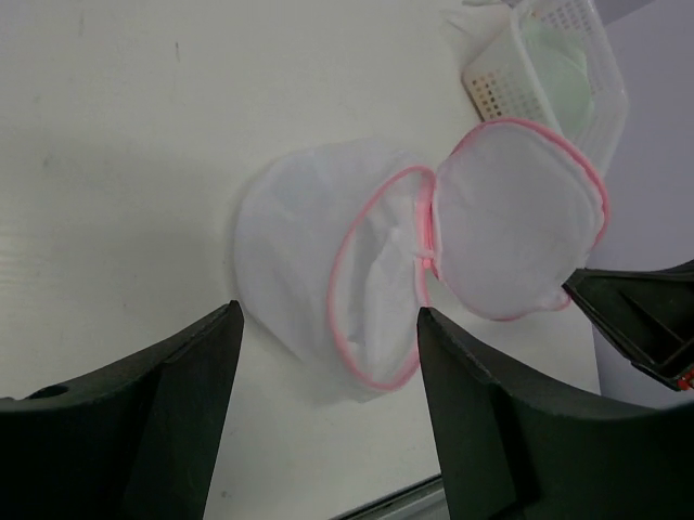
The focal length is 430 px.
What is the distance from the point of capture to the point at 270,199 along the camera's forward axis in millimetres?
358

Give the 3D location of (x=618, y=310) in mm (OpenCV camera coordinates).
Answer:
(186, 32, 286)

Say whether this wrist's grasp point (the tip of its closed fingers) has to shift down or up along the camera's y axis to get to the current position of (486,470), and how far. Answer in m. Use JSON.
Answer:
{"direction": "down", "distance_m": 0.021}

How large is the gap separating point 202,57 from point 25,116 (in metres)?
0.139

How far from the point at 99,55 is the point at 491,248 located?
0.319m

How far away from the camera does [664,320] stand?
10.94 inches

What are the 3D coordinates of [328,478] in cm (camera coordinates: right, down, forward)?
(-1.5, 18.5, 36.2)

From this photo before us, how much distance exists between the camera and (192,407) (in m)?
0.103

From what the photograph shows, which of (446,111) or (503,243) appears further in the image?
(446,111)

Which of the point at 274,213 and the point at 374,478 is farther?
the point at 374,478

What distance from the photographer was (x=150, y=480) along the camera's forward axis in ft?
0.269

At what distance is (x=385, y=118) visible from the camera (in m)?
0.475

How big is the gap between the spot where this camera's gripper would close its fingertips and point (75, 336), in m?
0.198

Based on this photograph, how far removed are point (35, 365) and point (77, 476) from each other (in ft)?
0.770

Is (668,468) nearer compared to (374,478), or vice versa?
(668,468)

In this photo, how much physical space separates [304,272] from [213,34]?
0.700 ft

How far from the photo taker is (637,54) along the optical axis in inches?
30.20

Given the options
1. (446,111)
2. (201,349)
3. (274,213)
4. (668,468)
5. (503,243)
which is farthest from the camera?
(446,111)

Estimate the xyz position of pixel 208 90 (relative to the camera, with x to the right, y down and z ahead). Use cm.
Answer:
(-11.1, -14.0, 34.1)

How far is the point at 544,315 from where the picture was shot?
0.650 meters

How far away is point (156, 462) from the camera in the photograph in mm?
84

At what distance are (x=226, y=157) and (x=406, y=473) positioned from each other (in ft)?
1.127

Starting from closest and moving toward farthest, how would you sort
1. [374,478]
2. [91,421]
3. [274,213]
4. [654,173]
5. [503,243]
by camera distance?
[91,421]
[503,243]
[274,213]
[374,478]
[654,173]

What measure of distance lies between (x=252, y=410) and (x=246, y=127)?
9.12 inches

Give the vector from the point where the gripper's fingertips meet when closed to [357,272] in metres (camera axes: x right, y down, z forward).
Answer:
(0.017, -0.009, 0.236)

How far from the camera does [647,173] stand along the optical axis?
0.743 metres

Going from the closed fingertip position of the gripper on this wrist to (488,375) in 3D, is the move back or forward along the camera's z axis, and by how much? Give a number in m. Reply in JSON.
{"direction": "back", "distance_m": 0.063}
